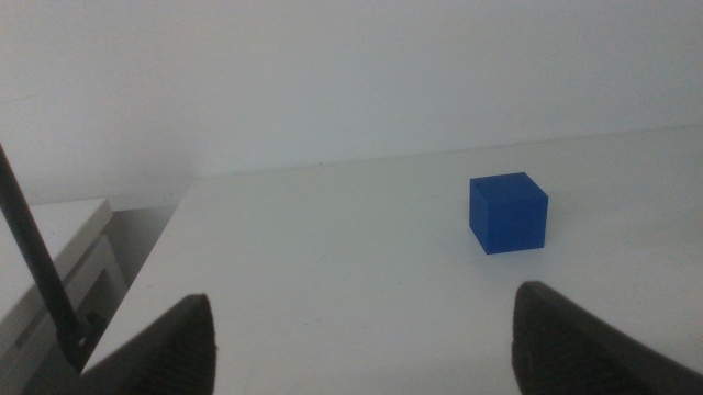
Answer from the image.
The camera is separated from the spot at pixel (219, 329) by thirty-nine centimetres.
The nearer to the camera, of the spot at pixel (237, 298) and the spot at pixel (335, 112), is the spot at pixel (237, 298).
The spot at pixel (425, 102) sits sixty-two centimetres from the camera.
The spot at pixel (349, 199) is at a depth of fifty-six centimetres.
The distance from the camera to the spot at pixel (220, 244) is fifty-one centimetres.
